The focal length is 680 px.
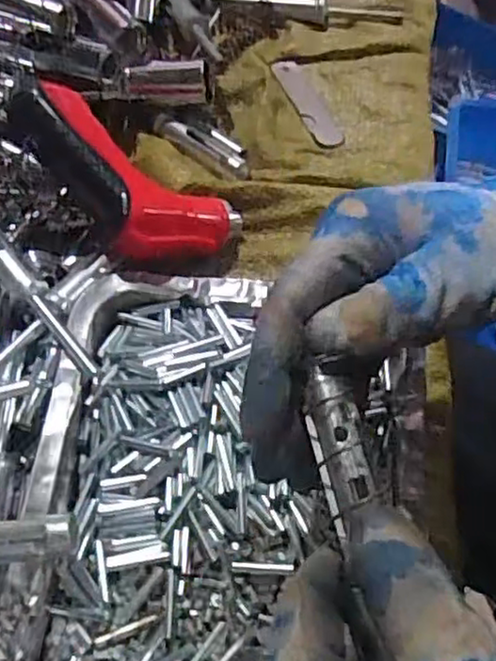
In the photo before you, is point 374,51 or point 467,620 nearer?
point 467,620

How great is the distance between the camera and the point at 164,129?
0.438m

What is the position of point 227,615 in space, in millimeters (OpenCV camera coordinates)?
(-9, 124, 301)

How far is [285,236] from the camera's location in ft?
1.315

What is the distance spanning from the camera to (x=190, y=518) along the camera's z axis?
0.314 metres

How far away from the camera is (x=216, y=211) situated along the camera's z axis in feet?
1.274

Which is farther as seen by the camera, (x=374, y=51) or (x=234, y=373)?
(x=374, y=51)

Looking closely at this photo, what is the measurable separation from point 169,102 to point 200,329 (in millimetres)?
165

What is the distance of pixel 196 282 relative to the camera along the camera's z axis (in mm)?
367

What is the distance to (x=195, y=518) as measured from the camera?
0.314m

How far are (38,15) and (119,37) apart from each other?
2.37 inches

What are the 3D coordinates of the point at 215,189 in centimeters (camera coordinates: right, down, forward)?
(-1.9, -8.4, 40.0)

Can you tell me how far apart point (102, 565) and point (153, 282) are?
143 mm

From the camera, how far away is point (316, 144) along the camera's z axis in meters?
0.439

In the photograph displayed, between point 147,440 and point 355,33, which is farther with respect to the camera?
point 355,33

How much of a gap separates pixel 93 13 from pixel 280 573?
14.29 inches

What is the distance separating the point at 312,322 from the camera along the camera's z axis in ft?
0.758

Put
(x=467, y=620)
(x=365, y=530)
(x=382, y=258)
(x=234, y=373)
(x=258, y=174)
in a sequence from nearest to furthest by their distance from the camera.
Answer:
(x=467, y=620), (x=365, y=530), (x=382, y=258), (x=234, y=373), (x=258, y=174)

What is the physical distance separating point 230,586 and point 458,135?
2.466 feet

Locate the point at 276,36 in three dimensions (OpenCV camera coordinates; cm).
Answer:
(2.1, -21.4, 48.5)

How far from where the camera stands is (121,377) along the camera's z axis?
34.3 cm

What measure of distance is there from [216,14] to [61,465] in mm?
349

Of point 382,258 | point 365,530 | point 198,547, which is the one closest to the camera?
point 365,530
